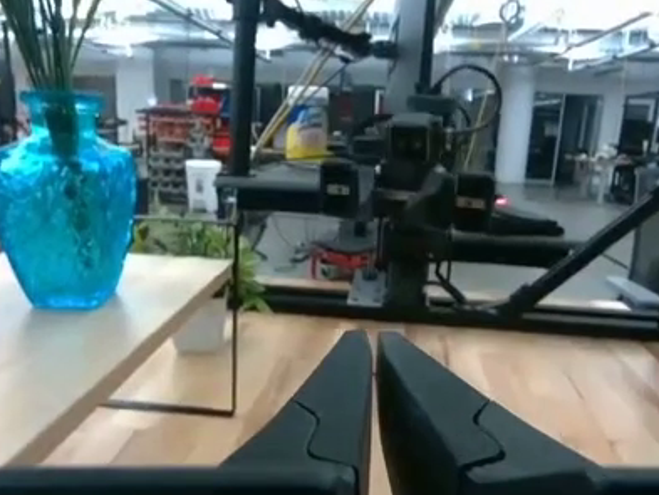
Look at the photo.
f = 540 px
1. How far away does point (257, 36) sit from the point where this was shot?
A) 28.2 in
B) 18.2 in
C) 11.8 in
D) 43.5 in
D
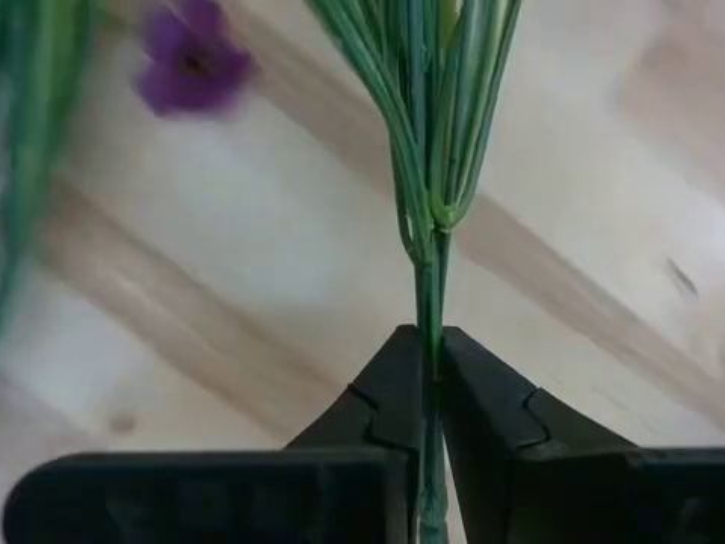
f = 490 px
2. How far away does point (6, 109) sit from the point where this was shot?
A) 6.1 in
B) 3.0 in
A
